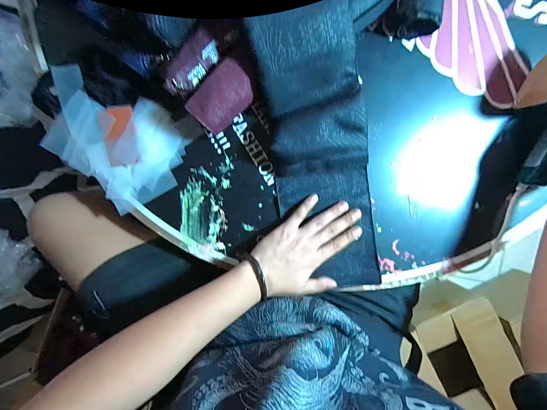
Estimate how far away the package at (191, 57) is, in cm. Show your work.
Endpoints: (213, 37), (168, 91)
Actual size ≈ 9.5 cm
Size in the image = √((213 - 168)² + (91 - 37)²) = 70 px
Focal length ≈ 260 px
Depth = focal length × actual size / size in the image = 260 × 9.5 / 70 = 35.3 cm
